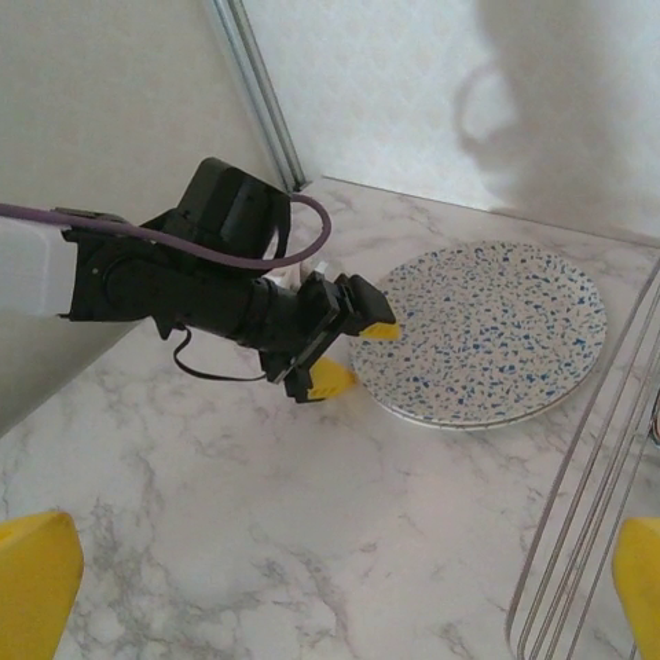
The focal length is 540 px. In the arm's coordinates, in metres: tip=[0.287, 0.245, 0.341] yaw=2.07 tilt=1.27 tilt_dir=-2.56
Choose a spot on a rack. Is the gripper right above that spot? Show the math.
Rack: at (613, 477)
Going straight down, the gripper lands: below the image
Error right in the image ≈ 0.129 m
Error up in the image ≈ 0.188 m
Image right, in the arm's axes = (cos(yaw), sin(yaw)) = (cos(2.07), sin(2.07)) = (-0.479, 0.878)
Image up, in the arm's axes = (-sin(yaw), cos(yaw)) = (-0.878, -0.479)
Move = error right · image right + error up · image up = 0.129 · (-0.479, 0.878) + 0.188 · (-0.878, -0.479) = (-0.227, 0.023) m
New position = tip + move = (0.287, 0.245) + (-0.227, 0.023) = (0.060, 0.268) m
Distance to move = √((-0.227)² + 0.023²) = 0.228 m
Lined up (within 0.02 m)? 0.228 ≥ 0.02, so no
